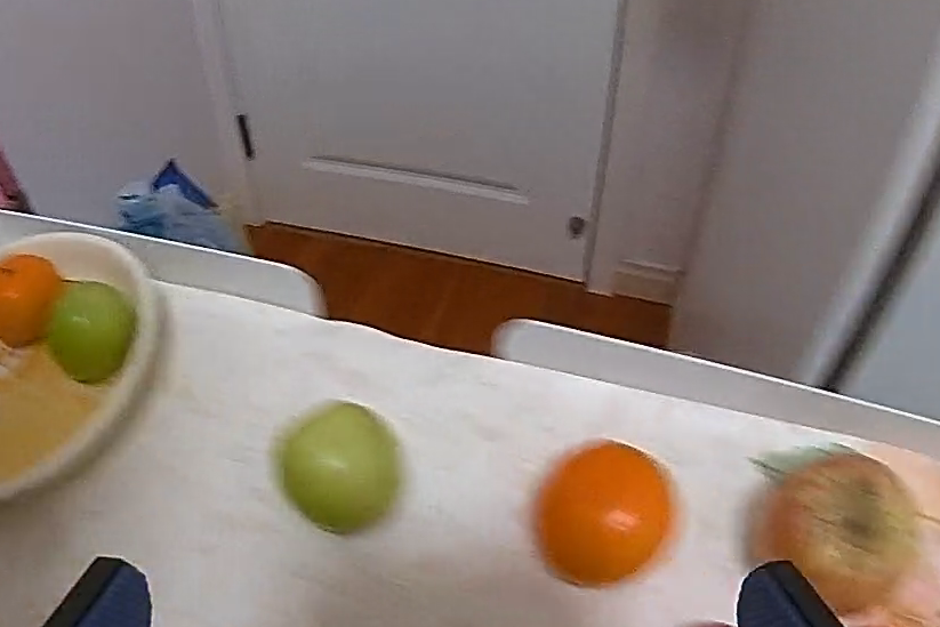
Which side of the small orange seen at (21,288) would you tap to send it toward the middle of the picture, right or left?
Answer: Left
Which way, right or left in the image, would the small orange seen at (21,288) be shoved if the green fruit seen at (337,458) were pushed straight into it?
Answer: Left
